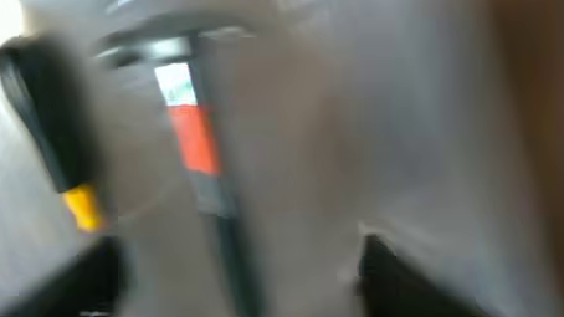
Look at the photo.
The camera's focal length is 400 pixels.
How much reach is still needed along the approach axis to get level with the hammer handle at <206, 178>? (Unit: m) No need to be exact.
Answer:
About 0.12 meters.
Which way is the hammer handle at <206, 178>, left or right of the gripper jaws?
Answer:
Left.
